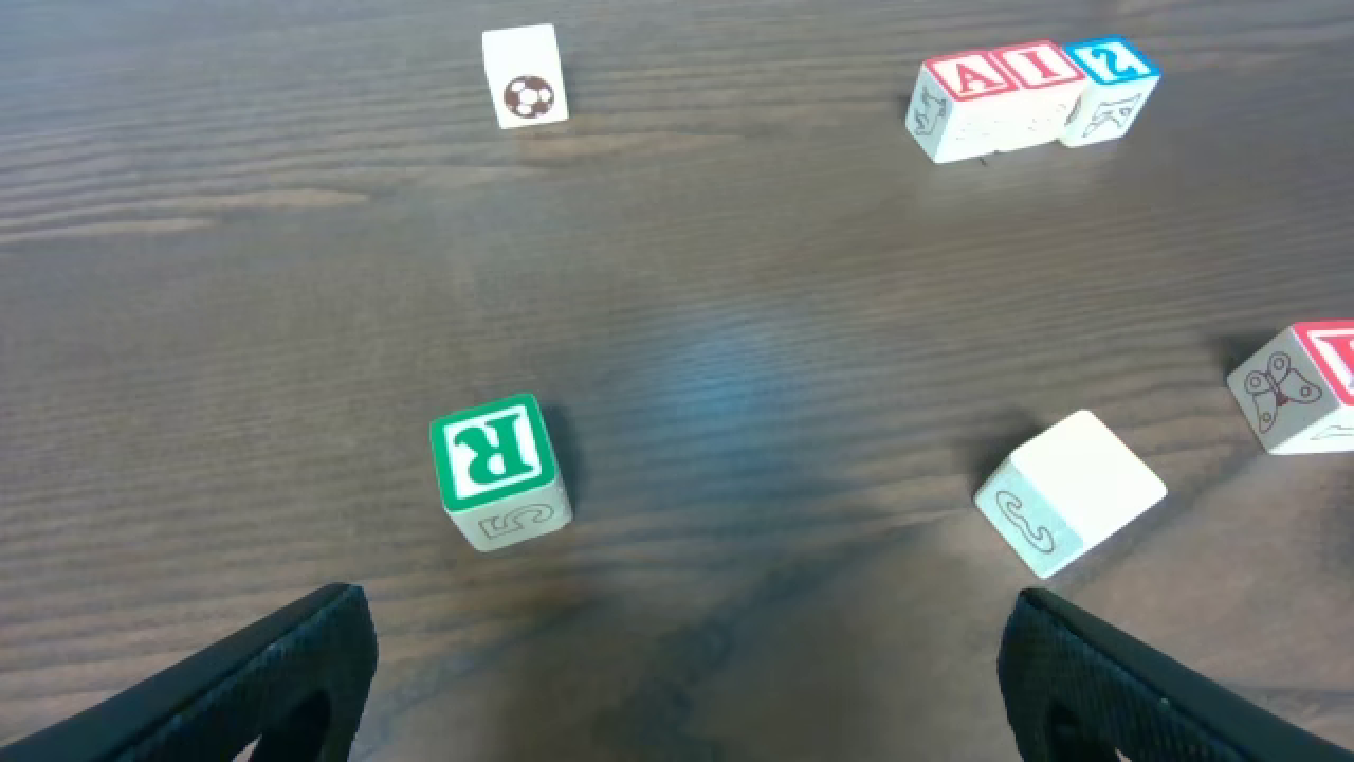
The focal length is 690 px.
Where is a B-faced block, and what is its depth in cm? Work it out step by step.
Location: (965, 92)
Endpoints: (940, 161), (979, 51)
Size in pixels = √((979 - 940)² + (161 - 51)²) = 117 px
Physical size ≈ 4.6 cm
Depth = focal length × physical size / size in pixels = 690 × 4.6 / 117 = 27.1 cm
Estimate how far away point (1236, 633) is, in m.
0.186
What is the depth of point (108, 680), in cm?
18.1
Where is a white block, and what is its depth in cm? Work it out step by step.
Location: (523, 73)
Endpoints: (489, 82), (562, 70)
Size in pixels = √((562 - 489)² + (82 - 70)²) = 74 px
Physical size ≈ 3.0 cm
Depth = focal length × physical size / size in pixels = 690 × 3.0 / 74 = 28.0 cm
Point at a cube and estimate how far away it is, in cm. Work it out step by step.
Location: (1291, 384)
Endpoints: (1290, 329), (1290, 454)
Size in pixels = 454 - 329 = 125 px
Physical size ≈ 3.9 cm
Depth = focal length × physical size / size in pixels = 690 × 3.9 / 125 = 21.5 cm
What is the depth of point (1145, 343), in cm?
23.9
